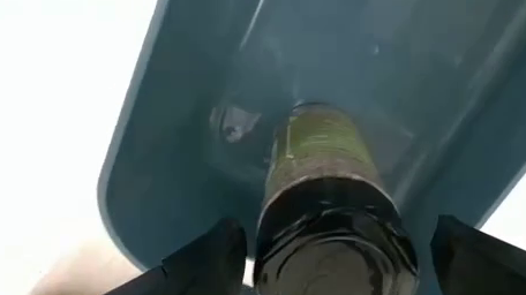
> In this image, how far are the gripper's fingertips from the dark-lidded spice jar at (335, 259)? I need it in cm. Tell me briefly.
Measured at the fingertips, my distance to the dark-lidded spice jar at (335, 259) is 2.2 cm.
